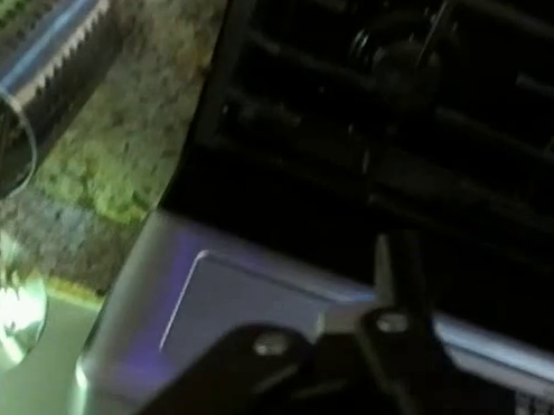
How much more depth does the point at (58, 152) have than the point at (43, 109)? 19.4 centimeters
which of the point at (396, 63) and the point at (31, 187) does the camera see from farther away the point at (31, 187)
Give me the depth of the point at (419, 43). 65.7 centimeters
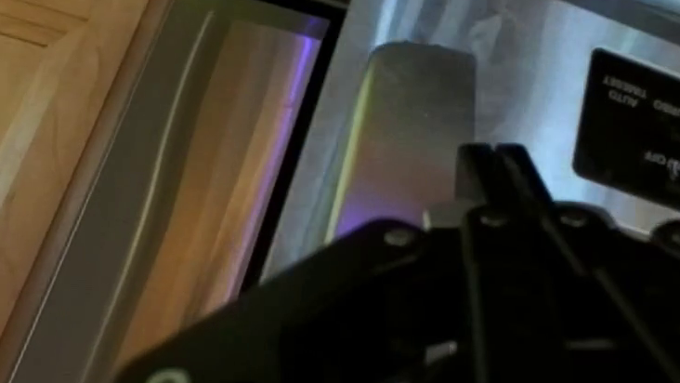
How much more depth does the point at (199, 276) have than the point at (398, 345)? 16.9 centimeters
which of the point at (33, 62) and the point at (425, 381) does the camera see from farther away the point at (33, 62)
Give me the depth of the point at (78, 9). 41.5 centimeters
